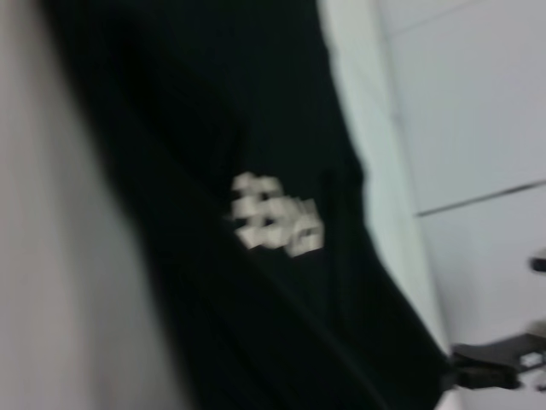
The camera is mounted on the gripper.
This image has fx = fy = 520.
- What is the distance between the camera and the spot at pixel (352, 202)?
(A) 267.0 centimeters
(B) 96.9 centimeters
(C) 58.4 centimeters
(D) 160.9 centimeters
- C
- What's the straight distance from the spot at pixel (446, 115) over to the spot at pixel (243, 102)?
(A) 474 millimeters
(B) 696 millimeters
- B
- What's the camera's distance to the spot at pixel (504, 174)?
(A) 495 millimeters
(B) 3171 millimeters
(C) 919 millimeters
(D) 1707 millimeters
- C
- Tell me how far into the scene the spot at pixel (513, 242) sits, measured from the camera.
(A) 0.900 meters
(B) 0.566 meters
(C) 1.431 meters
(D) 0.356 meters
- A
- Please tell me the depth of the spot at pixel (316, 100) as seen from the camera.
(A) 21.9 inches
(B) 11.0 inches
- A
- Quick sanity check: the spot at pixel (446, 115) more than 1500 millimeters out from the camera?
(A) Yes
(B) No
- B
